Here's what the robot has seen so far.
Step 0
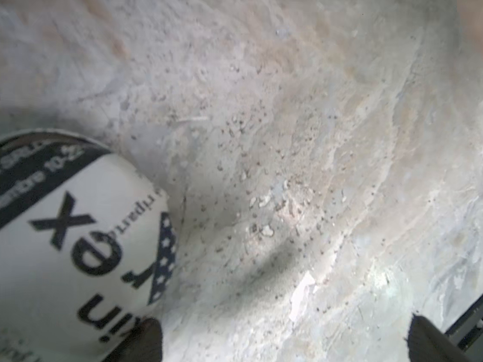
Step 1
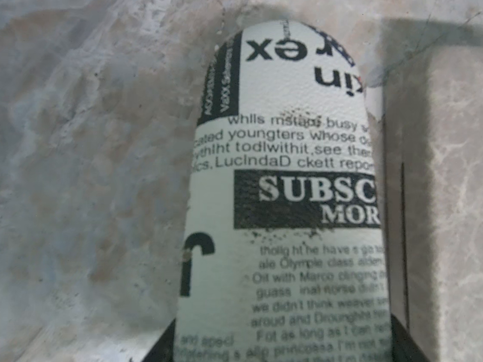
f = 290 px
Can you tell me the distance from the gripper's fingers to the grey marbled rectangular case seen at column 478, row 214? about 85 mm
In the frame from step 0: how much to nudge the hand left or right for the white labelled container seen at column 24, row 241 left: 57 mm
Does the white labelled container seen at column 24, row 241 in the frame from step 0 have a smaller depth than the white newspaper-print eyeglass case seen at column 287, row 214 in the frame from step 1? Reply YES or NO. YES
